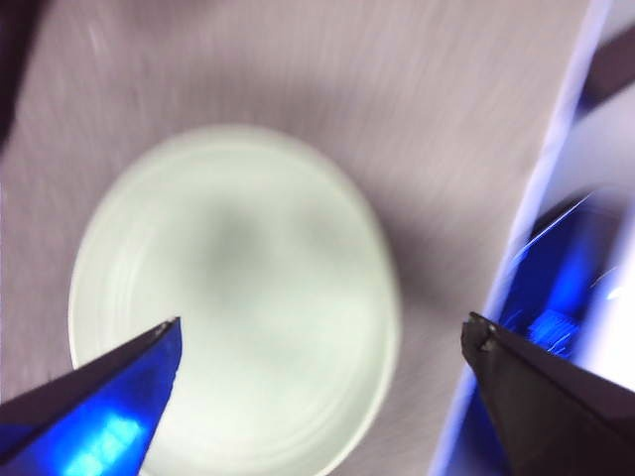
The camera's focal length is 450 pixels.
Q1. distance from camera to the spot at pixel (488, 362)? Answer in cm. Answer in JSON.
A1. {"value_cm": 9.7}

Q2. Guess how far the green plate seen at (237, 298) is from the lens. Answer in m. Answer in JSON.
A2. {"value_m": 0.272}

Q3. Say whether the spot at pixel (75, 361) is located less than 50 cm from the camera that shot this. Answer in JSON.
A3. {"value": true}

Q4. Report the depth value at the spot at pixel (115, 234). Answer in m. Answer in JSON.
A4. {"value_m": 0.282}

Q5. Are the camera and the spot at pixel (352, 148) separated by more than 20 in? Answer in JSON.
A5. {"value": false}

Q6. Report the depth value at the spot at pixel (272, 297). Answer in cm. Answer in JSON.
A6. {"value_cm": 26.5}

